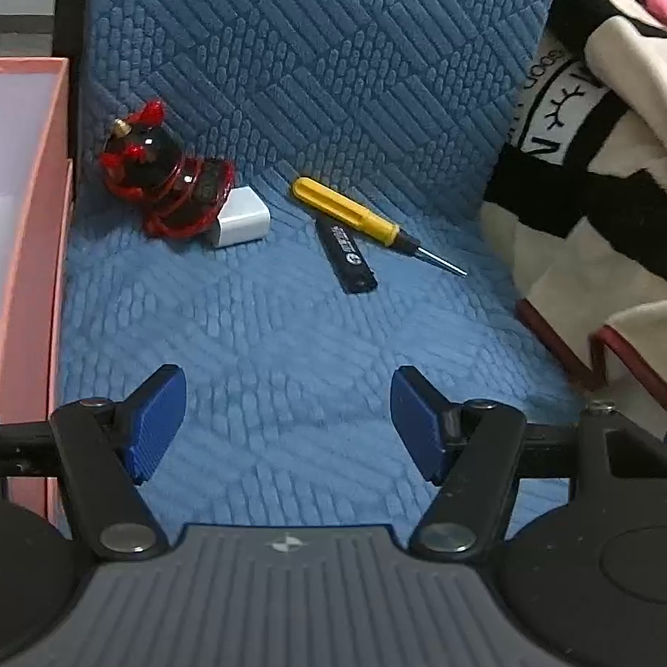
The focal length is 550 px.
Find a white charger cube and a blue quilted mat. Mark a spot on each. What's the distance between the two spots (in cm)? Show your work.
White charger cube: at (244, 216), depth ≈ 40.9 cm
Blue quilted mat: at (291, 317), depth ≈ 37.4 cm
Offset across the image ≈ 8.0 cm
Depth offset = 40.9 − 37.4 = 3.5 cm
Total distance = √(offset across the image² + depth offset²) = √(8.0² + 3.5²) = 8.7 cm
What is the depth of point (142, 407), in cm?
10.6
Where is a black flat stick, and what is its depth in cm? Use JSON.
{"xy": [345, 253], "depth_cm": 43.1}
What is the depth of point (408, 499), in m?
0.280
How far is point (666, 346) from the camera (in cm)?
28.5
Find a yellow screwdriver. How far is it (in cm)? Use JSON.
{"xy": [356, 213], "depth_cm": 45.5}
